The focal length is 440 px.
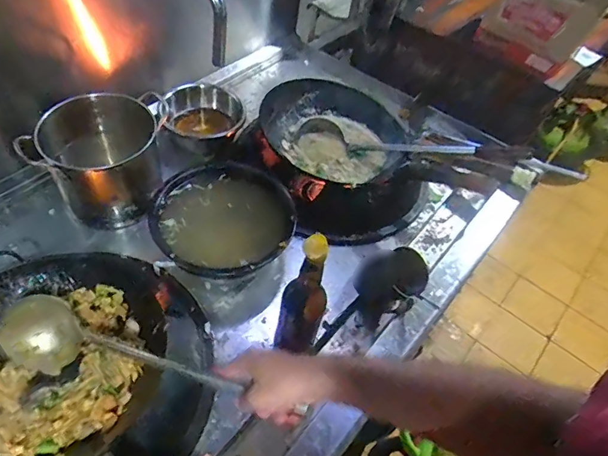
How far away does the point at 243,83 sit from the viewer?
4.112ft

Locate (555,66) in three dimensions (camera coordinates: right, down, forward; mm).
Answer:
(628, -405, 1170)

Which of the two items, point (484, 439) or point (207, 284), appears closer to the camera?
point (484, 439)

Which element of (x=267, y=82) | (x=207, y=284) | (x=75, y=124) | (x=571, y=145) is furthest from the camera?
(x=571, y=145)

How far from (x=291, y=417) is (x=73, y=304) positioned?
43.5 centimetres

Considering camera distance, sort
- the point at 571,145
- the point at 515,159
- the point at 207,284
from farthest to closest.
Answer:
1. the point at 571,145
2. the point at 515,159
3. the point at 207,284

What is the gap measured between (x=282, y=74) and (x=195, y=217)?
29.07 inches

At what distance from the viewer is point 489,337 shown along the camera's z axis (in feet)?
5.43

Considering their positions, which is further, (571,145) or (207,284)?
(571,145)

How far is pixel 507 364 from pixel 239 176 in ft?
4.04

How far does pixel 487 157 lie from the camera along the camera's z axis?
106.5 cm

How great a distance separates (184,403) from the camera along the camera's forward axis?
0.66 meters

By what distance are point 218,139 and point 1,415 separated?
2.289 ft

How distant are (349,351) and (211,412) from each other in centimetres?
28.3

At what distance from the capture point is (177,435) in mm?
643

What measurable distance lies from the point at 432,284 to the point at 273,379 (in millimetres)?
478

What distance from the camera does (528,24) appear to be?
4.360ft

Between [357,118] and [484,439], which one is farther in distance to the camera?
[357,118]

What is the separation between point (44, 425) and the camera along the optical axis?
1.947 feet

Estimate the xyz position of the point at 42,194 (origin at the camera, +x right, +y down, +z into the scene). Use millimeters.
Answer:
(-568, -74, 925)

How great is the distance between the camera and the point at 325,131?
1.08m

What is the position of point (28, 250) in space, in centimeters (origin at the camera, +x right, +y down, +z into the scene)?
(-54.6, 4.4, 84.0)

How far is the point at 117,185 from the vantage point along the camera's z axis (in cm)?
83.9
